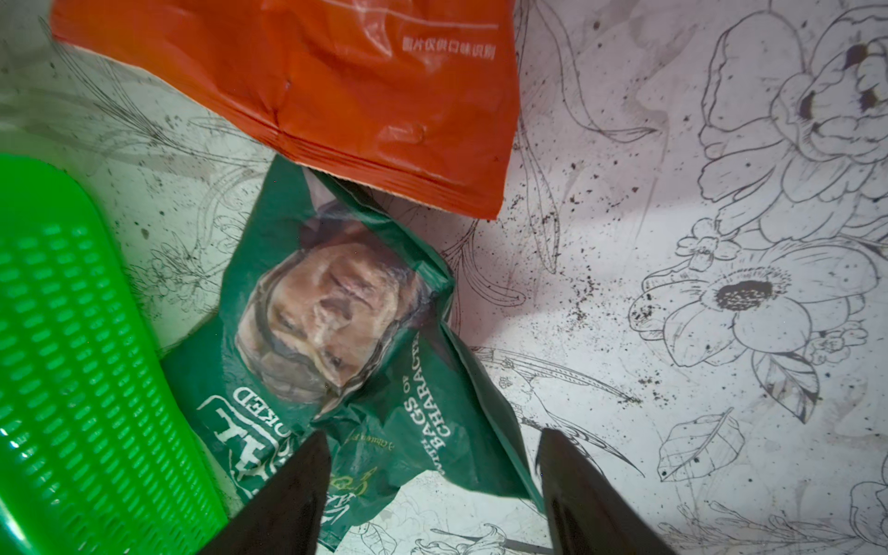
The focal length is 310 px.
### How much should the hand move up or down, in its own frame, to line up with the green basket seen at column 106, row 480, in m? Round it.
Move 0.09m down.

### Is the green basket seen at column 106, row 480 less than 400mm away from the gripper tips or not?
Yes.

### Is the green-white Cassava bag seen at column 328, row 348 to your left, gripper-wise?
Yes.

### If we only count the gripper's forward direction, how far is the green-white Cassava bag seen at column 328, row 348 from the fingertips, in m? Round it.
About 0.05m, forward only.

